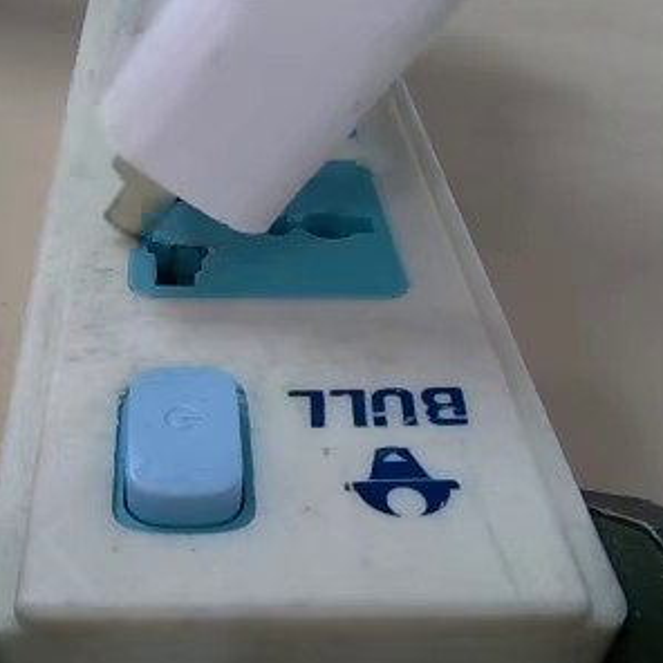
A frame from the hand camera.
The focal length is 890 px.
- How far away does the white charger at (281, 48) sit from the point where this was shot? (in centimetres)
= 7.5
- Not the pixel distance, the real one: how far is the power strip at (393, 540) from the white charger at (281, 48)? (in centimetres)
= 4.3
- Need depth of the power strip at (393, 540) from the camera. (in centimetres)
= 7.6
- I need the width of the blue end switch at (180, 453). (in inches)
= 0.5
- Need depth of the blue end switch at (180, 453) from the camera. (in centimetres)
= 7.8
